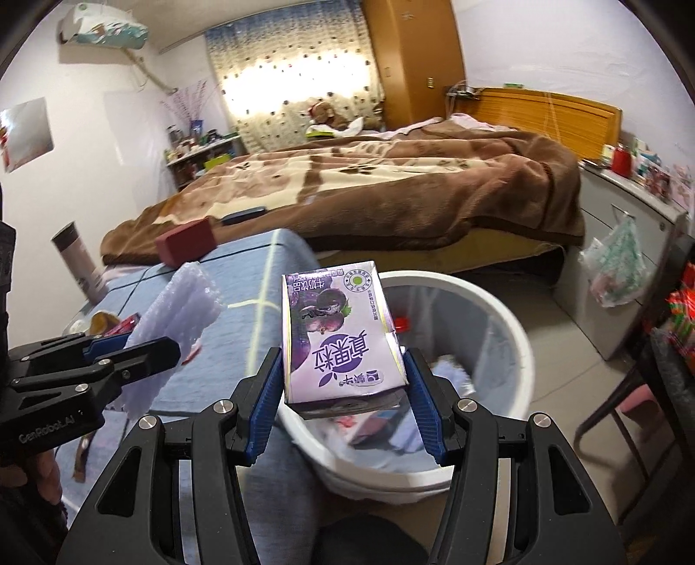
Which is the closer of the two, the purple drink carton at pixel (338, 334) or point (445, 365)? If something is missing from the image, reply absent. purple drink carton at pixel (338, 334)
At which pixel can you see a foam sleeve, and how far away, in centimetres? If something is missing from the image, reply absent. (182, 300), 12.6 cm
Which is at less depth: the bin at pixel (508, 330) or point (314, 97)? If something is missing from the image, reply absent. bin at pixel (508, 330)
